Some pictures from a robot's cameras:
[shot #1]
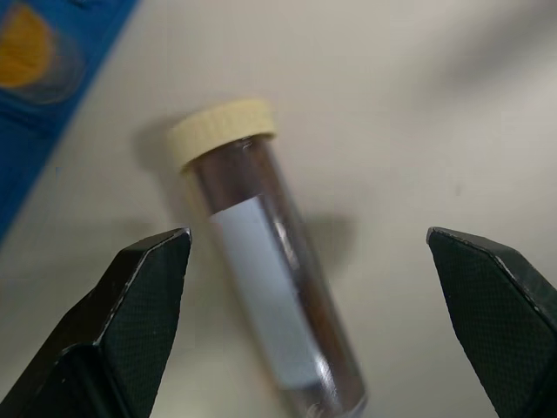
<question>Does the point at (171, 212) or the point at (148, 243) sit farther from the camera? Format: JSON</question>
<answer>{"value": "point at (171, 212)"}</answer>
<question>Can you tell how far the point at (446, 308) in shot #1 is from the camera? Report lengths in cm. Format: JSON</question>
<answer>{"value_cm": 11.2}</answer>
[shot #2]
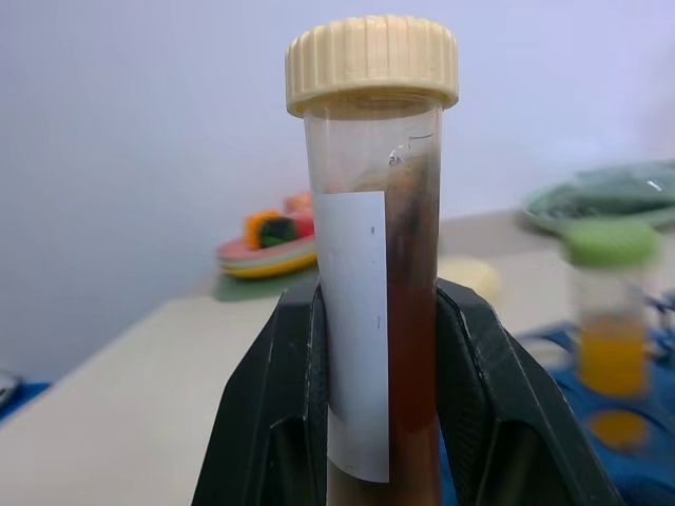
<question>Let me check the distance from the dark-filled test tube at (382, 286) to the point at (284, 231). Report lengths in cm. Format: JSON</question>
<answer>{"value_cm": 51.5}</answer>
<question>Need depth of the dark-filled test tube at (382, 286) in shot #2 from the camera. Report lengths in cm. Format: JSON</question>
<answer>{"value_cm": 7.6}</answer>
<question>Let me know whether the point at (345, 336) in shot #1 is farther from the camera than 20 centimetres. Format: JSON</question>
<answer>{"value": false}</answer>
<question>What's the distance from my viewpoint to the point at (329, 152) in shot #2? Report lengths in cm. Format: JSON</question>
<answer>{"value_cm": 7.6}</answer>
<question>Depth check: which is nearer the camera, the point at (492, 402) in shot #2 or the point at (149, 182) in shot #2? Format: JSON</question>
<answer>{"value": "point at (492, 402) in shot #2"}</answer>
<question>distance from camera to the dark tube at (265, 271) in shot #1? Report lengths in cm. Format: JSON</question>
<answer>{"value_cm": 11.0}</answer>
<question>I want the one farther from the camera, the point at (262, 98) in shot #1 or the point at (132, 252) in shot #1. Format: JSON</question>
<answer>{"value": "point at (262, 98) in shot #1"}</answer>
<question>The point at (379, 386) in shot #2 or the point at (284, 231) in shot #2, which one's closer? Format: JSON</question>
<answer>{"value": "point at (379, 386) in shot #2"}</answer>
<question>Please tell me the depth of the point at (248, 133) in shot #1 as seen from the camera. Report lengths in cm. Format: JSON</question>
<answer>{"value_cm": 11.1}</answer>
